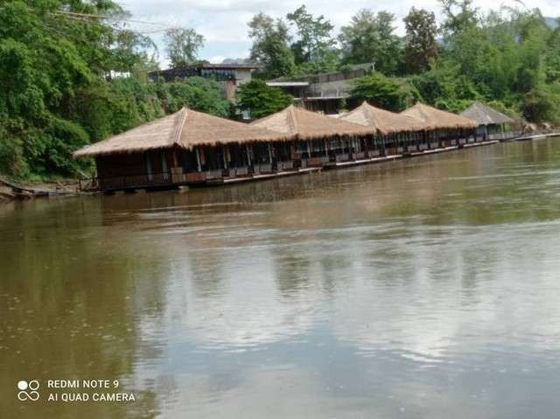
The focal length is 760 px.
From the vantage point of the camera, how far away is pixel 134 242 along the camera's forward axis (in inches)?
603

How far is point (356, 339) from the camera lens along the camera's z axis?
7.32 metres

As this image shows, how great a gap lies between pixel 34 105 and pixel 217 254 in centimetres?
2030

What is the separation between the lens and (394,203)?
63.1 feet

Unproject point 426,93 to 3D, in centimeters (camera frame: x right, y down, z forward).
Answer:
(1432, -1137, 7388)

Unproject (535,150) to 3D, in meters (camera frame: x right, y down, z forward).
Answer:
(14.52, -3.33, 42.88)

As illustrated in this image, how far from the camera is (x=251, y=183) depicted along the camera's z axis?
3155 cm

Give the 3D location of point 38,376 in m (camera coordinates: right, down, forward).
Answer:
(-2.22, 1.53, 6.93)

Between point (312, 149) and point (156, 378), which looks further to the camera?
point (312, 149)

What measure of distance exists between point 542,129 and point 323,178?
46749 mm

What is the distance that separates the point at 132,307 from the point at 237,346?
95.0 inches

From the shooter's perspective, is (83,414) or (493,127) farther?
(493,127)

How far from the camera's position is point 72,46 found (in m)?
33.1

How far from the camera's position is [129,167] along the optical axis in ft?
105

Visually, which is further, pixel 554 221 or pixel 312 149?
pixel 312 149

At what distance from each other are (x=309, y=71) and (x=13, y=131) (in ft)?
151

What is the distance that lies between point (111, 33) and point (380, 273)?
2907cm

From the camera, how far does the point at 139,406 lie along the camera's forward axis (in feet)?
19.8

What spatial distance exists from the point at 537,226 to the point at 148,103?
110 feet

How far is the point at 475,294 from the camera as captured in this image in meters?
8.75

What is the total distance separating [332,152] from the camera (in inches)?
1692

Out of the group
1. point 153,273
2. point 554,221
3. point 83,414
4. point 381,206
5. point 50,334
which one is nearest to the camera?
point 83,414

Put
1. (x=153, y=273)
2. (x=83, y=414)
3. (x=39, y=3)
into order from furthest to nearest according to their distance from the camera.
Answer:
(x=39, y=3) > (x=153, y=273) > (x=83, y=414)
